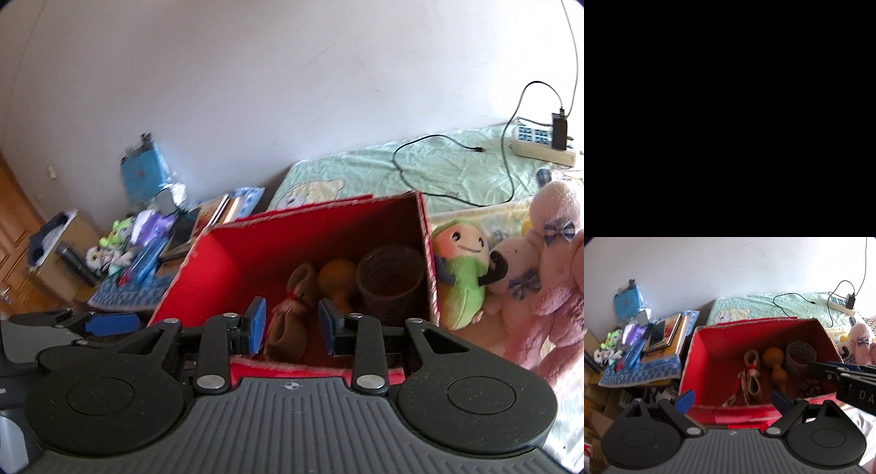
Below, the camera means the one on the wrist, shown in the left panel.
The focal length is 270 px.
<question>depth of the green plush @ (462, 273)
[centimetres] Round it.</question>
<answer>22 cm</answer>
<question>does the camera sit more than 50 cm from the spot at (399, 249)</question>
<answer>No</answer>
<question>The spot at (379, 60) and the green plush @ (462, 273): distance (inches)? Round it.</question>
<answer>20 in</answer>
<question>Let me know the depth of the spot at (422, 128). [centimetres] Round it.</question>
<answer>58 cm</answer>
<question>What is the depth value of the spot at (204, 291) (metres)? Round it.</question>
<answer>0.36 m</answer>
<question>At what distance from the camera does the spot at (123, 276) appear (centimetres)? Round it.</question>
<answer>70 cm</answer>
